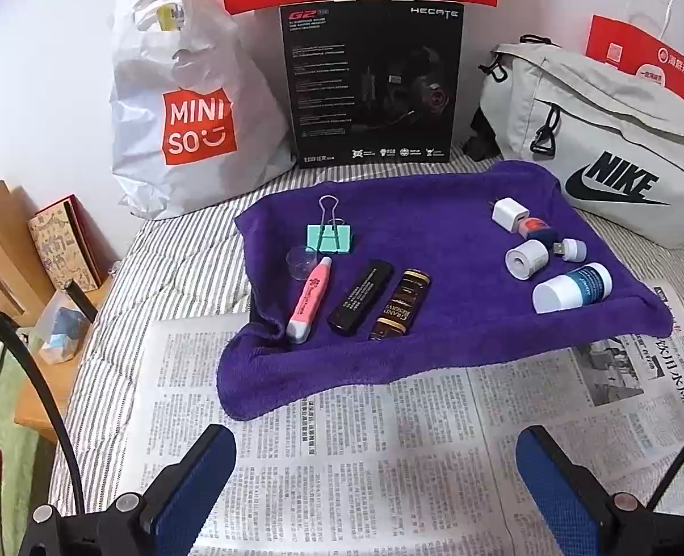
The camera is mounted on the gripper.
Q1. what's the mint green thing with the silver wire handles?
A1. it's a binder clip.

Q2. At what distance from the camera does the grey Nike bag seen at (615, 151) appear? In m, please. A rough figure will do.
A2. 0.30 metres

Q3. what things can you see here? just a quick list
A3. towel, binder clip, tubes, charger, bottle, bags, box, newspaper

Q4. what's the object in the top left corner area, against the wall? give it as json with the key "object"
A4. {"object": "white plastic miniso bag"}

